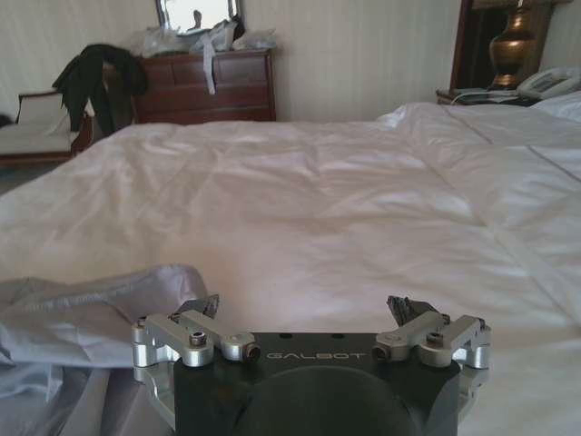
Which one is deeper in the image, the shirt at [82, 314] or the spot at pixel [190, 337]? The shirt at [82, 314] is the more distant one.
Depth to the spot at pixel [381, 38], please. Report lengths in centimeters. Approximately 307.2 cm.
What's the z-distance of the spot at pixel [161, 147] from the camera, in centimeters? It's 119.3 cm away.
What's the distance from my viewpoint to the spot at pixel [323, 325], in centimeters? 40.6 cm.
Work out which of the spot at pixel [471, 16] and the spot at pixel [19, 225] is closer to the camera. It looks like the spot at pixel [19, 225] is nearer.
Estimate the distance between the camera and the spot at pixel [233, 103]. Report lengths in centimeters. 285.0 cm from the camera.
